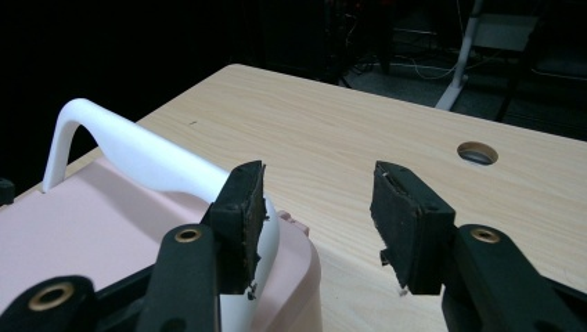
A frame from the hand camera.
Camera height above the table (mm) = 296
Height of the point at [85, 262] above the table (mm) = 144
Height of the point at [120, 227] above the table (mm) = 146
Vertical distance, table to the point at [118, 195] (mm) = 148
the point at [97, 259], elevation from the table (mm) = 144
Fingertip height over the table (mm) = 214
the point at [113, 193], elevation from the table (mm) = 148
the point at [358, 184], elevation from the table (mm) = 0
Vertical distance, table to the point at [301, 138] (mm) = 0
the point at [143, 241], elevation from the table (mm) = 145
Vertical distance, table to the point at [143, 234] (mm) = 145
